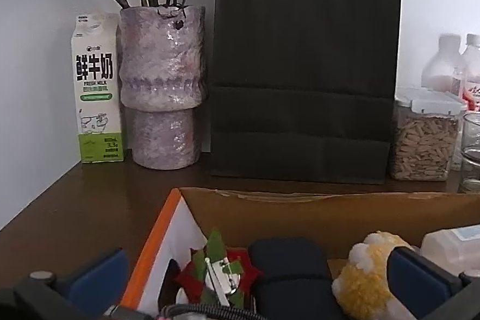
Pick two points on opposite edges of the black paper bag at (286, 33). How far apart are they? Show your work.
Actual span ≈ 25.1 cm
Endpoints: (214, 28), (398, 41)
Span in pixels = √((398 − 214)² + (41 − 28)²) = 184 px
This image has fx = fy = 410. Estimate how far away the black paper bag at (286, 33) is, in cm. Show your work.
Distance from the camera = focal length × actual span / span in pixels = 410 × 25.1 / 184 = 55.9 cm
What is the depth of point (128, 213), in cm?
47.8
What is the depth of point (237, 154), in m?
0.588
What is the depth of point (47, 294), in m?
0.081
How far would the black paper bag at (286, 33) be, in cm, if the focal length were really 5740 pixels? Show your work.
Distance from the camera = focal length × actual span / span in pixels = 5740 × 25.1 / 184 = 783.0 cm
